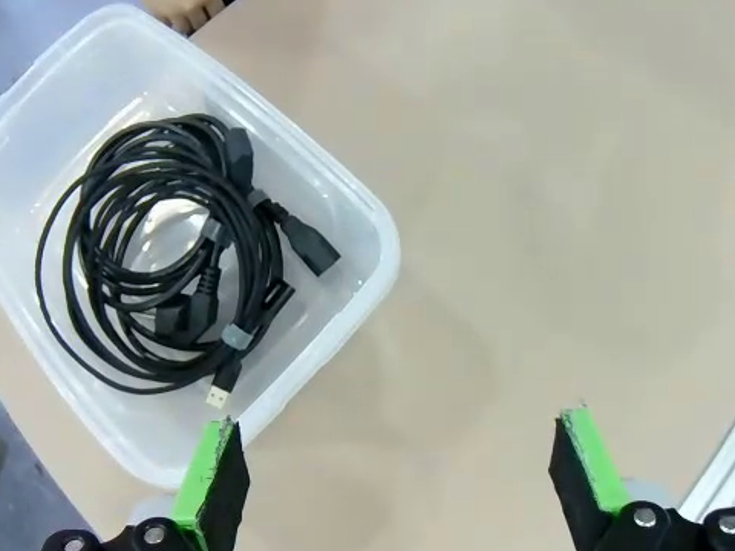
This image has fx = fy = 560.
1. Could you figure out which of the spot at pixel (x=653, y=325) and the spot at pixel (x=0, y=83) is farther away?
the spot at pixel (x=0, y=83)
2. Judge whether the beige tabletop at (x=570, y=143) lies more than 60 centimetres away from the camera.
no
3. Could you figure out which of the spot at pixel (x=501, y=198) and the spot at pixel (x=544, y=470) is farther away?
the spot at pixel (x=501, y=198)
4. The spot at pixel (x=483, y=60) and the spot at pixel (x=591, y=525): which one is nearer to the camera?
the spot at pixel (x=591, y=525)
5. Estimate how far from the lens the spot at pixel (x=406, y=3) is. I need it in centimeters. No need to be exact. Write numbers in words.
fifty centimetres
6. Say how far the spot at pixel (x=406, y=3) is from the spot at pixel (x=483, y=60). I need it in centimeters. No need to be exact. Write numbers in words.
ten centimetres
